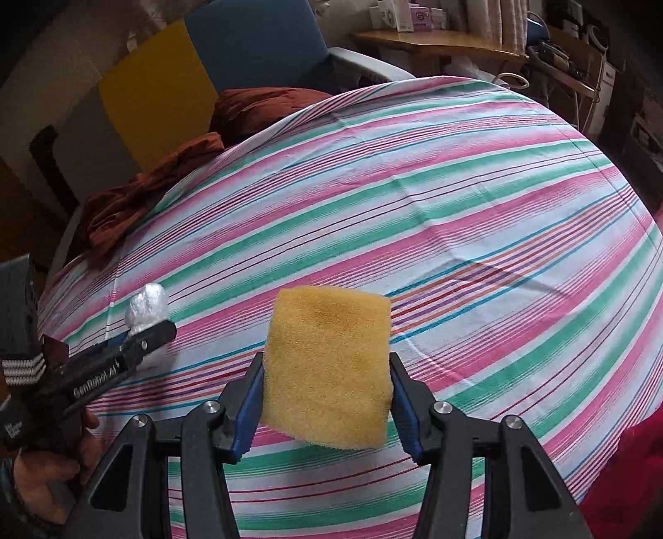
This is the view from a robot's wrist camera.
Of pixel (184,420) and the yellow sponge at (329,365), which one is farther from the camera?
yellow sponge at (329,365)
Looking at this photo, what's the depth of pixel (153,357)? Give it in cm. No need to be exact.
19
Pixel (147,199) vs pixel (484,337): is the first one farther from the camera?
yes
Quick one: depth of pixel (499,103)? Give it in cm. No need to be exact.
25
